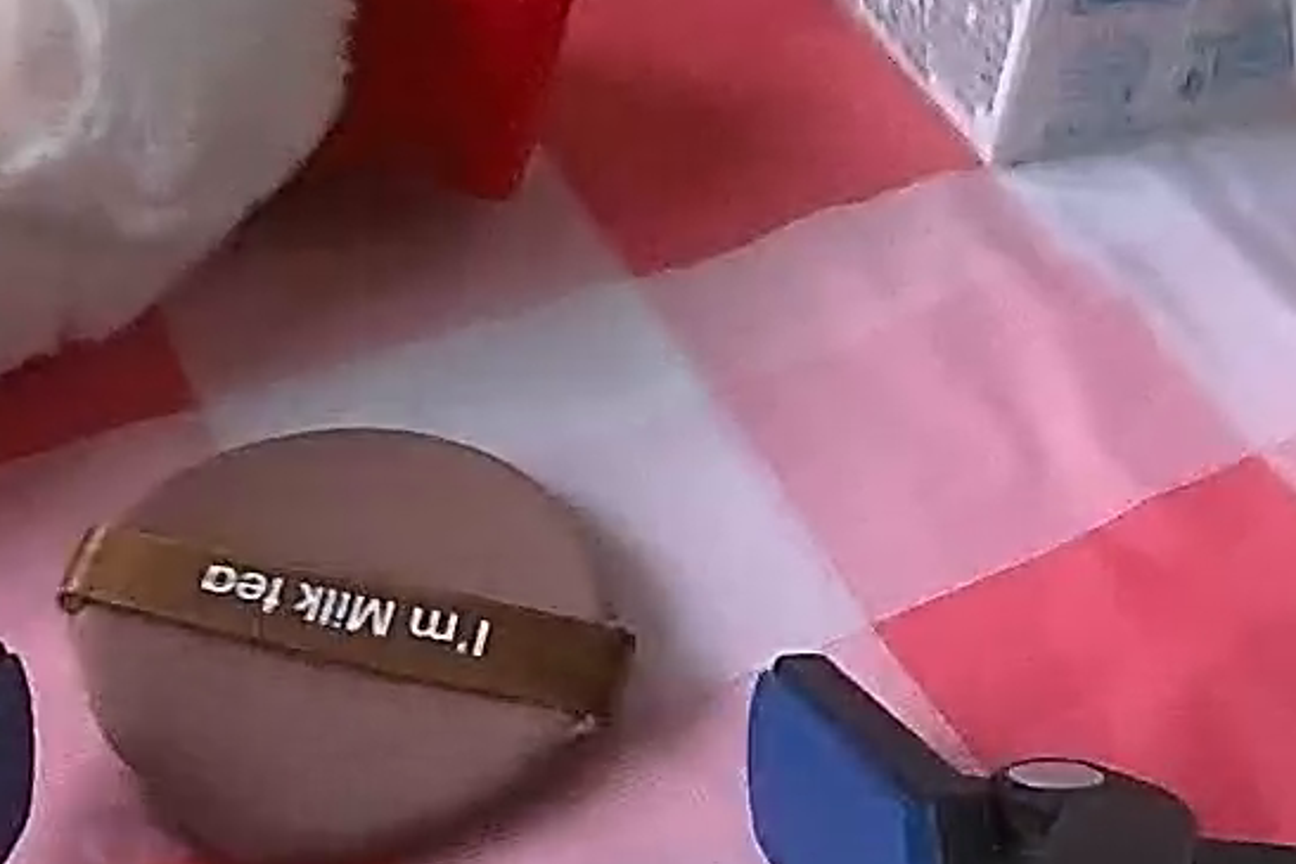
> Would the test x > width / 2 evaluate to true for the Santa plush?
No.
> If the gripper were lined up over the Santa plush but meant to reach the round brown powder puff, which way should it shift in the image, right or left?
Right.
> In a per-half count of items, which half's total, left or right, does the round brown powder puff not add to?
Right.
